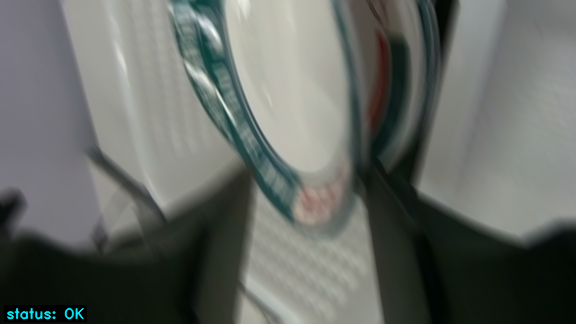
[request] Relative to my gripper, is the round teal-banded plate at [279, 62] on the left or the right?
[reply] Left.
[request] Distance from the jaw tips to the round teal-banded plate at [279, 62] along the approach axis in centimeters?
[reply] 10.7 cm.
